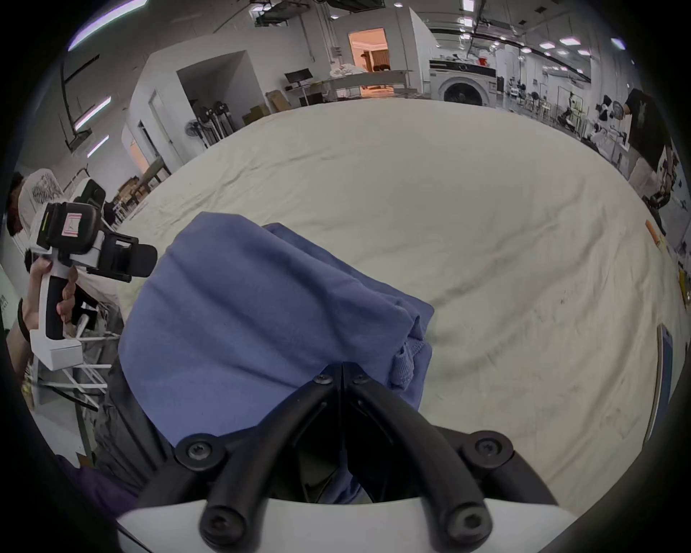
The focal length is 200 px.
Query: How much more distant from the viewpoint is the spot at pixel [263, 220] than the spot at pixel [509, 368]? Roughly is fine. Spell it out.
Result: Thirteen centimetres
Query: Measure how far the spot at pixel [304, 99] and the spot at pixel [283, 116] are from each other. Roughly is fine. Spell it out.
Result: Five hundred forty-two centimetres
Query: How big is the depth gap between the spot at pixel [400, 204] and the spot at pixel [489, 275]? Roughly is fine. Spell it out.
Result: Six centimetres
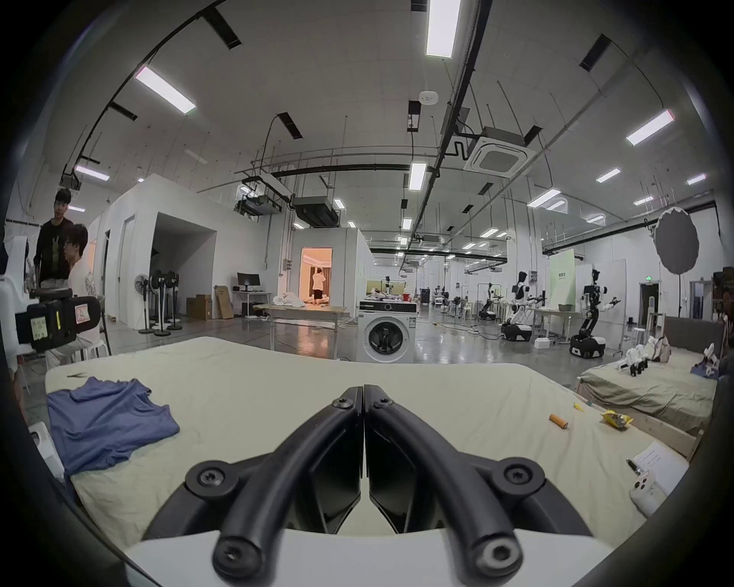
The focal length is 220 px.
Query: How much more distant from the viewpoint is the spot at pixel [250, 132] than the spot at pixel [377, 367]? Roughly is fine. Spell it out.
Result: Three hundred fifty-one centimetres
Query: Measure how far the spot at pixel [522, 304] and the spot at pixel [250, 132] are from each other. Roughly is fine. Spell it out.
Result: Eight hundred forty-two centimetres
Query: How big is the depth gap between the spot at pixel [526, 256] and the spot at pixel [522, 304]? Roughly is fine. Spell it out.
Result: One hundred seventy-eight centimetres
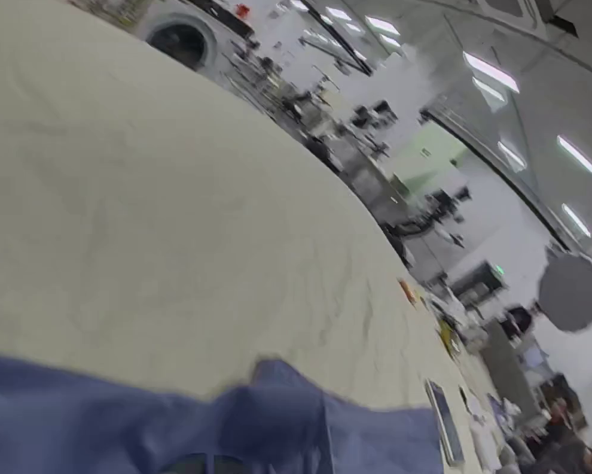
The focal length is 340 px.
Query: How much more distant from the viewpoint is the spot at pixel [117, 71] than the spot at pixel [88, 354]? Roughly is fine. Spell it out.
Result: Thirty-one centimetres
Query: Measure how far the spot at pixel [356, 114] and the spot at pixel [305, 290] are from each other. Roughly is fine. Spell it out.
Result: Five hundred twenty-four centimetres
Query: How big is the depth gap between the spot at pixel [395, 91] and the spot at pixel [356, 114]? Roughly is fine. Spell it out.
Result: One hundred eighty-six centimetres
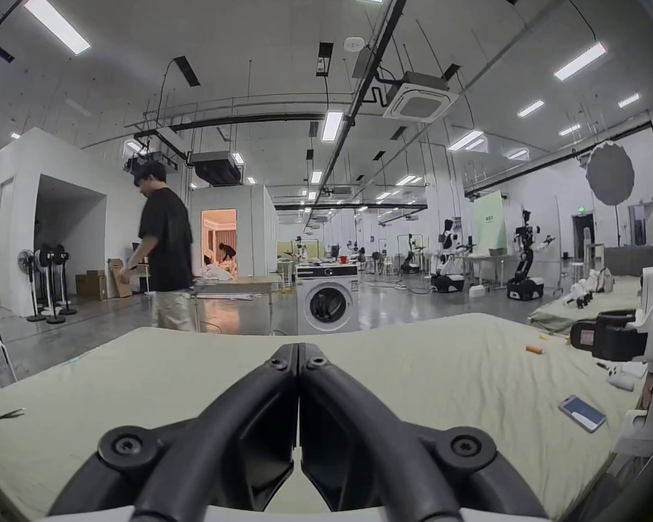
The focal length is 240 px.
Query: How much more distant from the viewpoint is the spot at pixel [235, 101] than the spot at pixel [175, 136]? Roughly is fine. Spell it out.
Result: One hundred sixty-five centimetres
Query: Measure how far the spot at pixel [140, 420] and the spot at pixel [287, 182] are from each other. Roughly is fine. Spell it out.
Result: Nine hundred thirty-seven centimetres
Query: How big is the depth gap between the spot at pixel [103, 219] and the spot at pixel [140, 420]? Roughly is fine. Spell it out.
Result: Three hundred thirty-five centimetres
